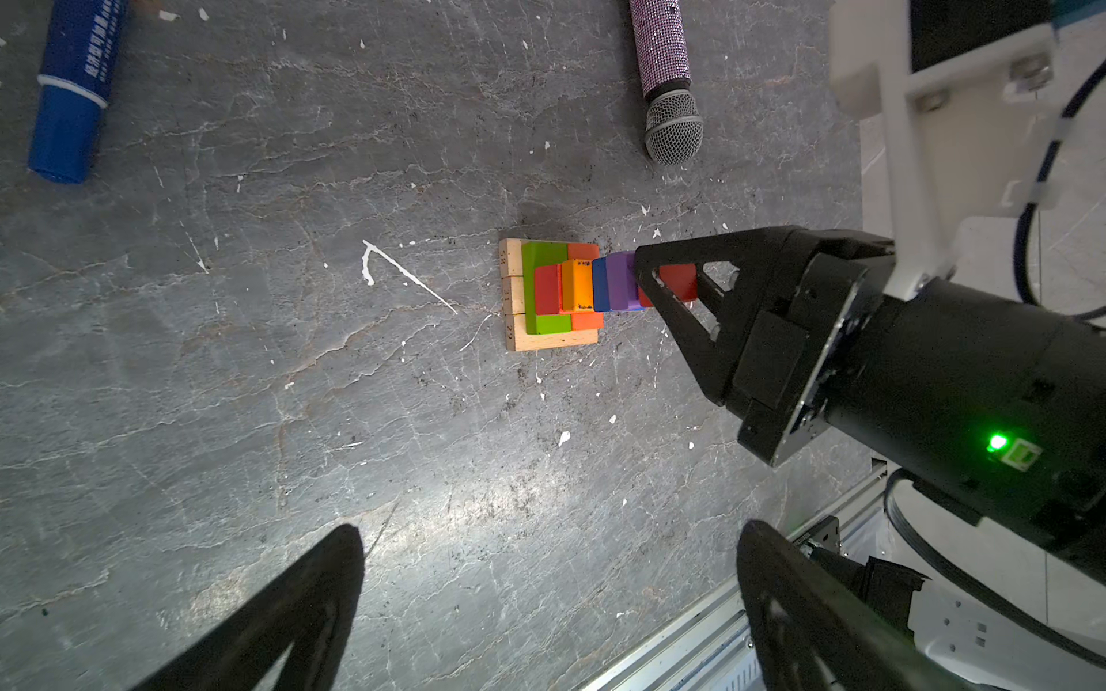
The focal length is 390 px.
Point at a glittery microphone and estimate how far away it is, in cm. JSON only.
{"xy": [674, 123], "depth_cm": 32.3}
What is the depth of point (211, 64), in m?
0.195
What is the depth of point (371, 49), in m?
0.236
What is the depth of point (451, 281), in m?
0.262
